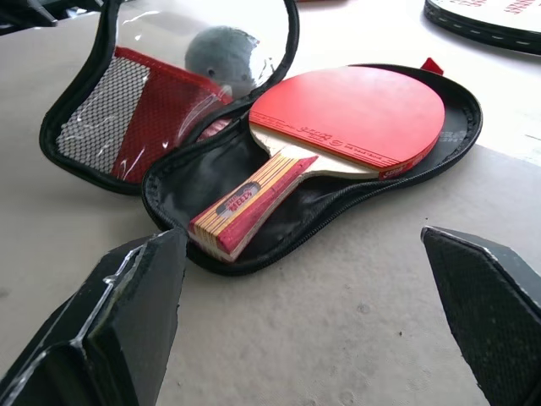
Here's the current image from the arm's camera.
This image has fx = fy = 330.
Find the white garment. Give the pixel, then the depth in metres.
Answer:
I don't see the white garment anywhere in the frame.
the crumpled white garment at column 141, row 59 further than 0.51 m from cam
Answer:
The camera can't see the crumpled white garment from here.
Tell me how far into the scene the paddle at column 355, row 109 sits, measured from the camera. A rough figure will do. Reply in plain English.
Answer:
0.22 m.
